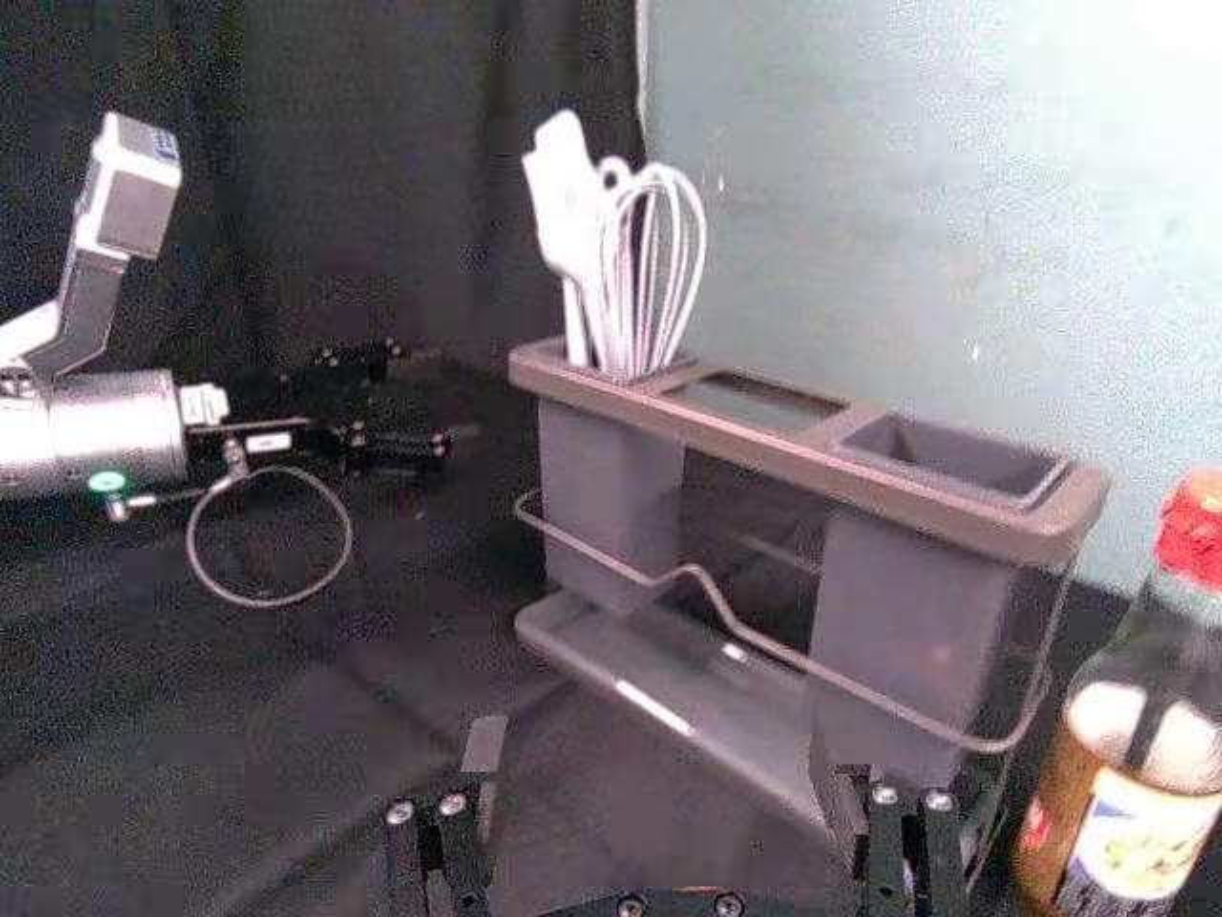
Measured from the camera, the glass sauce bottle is 225 millimeters away.
